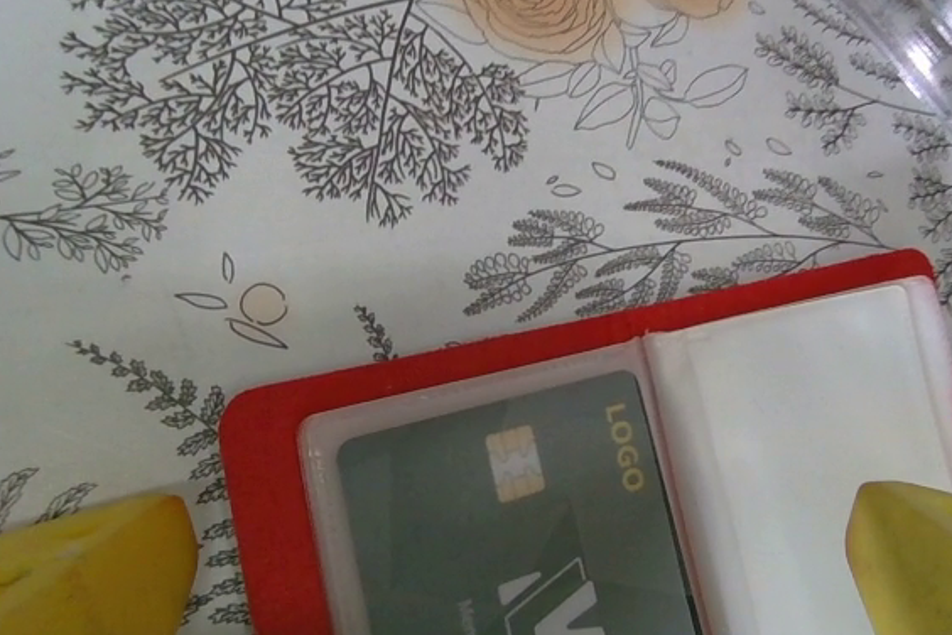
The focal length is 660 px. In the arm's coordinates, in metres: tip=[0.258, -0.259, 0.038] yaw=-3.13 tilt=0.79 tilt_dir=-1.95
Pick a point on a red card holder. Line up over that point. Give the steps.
Red card holder: at (262, 419)
Going straight down, the gripper lands at: (491, 515)
Gap right in the picture ≈ -0.036 m
Gap up in the picture ≈ 0.014 m
Picture right, in the arm's axes = (cos(yaw), sin(yaw)) = (cos(-3.13), sin(-3.13)) = (-1.000, -0.012)
Picture up, in the arm's axes = (-sin(yaw), cos(yaw)) = (0.012, -1.000)
Move = gap right * picture right + gap up * picture up = -0.036 * (-1.000, -0.012) + 0.014 * (0.012, -1.000) = (0.036, -0.014) m
Goal = tip + move = (0.258, -0.259) + (0.036, -0.014) = (0.294, -0.273) m
Length of the move = sqrt(0.036^2 + (-0.014)^2) = 0.039 m
Already lined up (within 0.02 m)? 0.039 >= 0.02, so no
